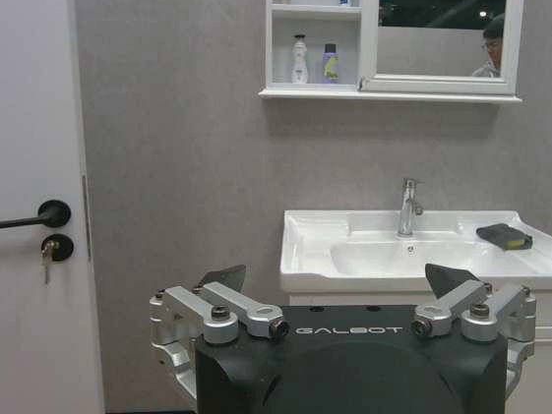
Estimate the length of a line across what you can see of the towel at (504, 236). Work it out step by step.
Actual span ≈ 14.5 cm
Edge pixels: (482, 226), (530, 248)
Span in the image = √((530 − 482)² + (248 − 226)²) = 53 px
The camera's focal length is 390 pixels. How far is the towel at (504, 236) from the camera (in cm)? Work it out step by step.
Depth = focal length × actual span ÷ span in the image = 390 × 14.5 ÷ 53 = 106.7 cm
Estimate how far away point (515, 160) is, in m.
1.23
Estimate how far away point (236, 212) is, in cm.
119.1
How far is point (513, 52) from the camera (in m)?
1.08
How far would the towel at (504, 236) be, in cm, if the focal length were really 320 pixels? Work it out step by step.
Depth = focal length × actual span ÷ span in the image = 320 × 14.5 ÷ 53 = 87.5 cm
